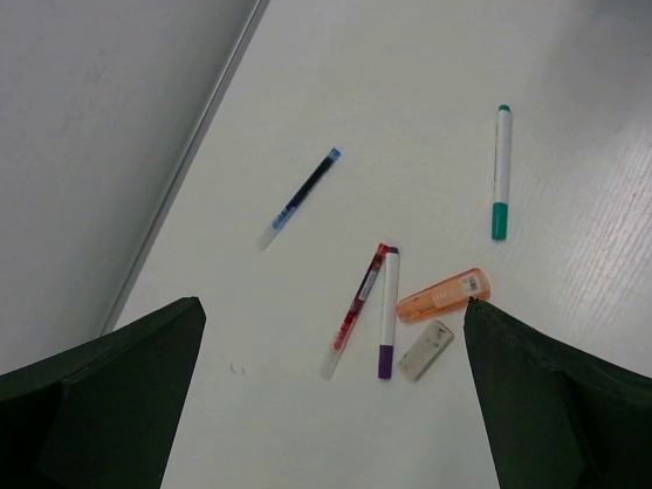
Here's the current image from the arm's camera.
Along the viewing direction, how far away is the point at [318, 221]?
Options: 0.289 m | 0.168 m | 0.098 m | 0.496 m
0.496 m
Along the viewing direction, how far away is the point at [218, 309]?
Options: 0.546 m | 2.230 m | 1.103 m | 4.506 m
0.546 m
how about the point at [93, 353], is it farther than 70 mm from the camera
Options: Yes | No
Yes
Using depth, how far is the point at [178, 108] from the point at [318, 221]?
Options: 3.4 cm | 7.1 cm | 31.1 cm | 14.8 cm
31.1 cm
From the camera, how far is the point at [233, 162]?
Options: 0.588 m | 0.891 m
0.588 m
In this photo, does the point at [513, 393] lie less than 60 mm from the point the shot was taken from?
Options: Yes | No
No
